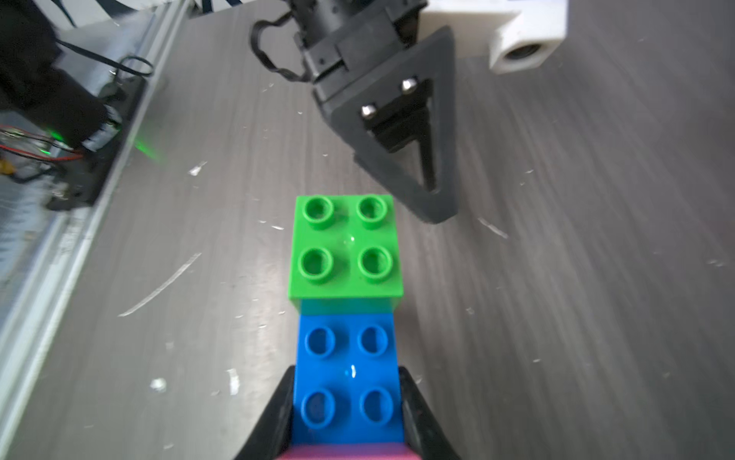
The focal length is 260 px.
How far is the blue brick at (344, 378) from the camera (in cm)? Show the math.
True size ≈ 3.1 cm
Endpoints: (295, 380), (398, 377)
Apparent size = √((398 − 295)² + (380 − 377)²) = 103 px
Distance = focal length × true size ÷ apparent size = 260 × 3.1 ÷ 103 = 7.8 cm
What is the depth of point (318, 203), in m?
0.09
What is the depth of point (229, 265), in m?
0.22
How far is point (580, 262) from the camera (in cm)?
16.9
